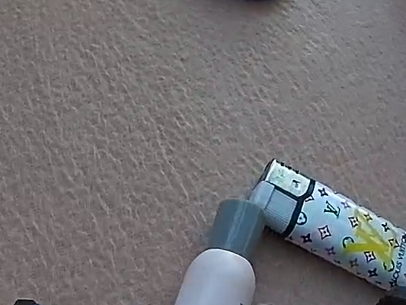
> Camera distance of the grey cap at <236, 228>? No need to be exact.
13 centimetres.
